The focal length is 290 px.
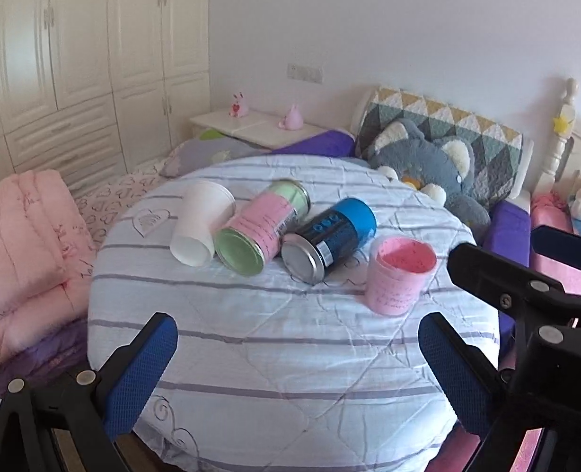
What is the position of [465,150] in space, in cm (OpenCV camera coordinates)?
(61.6, -30.1, 86.3)

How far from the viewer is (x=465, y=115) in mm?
945

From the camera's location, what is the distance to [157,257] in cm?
35.5

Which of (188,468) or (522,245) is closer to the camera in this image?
(188,468)

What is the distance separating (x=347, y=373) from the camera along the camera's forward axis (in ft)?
0.787

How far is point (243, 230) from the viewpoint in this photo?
309mm

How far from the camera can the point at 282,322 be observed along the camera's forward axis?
288 millimetres

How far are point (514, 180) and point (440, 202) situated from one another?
334 mm

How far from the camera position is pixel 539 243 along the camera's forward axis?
13.3 cm

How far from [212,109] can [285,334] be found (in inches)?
90.29

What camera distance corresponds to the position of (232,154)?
51.64 inches

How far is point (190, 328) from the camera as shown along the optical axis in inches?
10.78

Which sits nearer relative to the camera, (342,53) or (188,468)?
(188,468)

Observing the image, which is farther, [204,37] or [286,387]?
[204,37]

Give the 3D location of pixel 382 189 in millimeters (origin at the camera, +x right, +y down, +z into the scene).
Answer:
(171, -87, 520)

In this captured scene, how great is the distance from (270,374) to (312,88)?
1.581 meters

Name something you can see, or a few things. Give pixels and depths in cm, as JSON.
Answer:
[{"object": "round table", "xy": [284, 374], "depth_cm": 23.9}, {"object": "white cup", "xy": [201, 222], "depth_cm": 33.2}, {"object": "fallen blue can", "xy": [331, 239], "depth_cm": 31.3}, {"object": "pink cup", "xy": [400, 275], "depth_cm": 25.4}]

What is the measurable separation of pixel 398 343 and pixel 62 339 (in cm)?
85.4
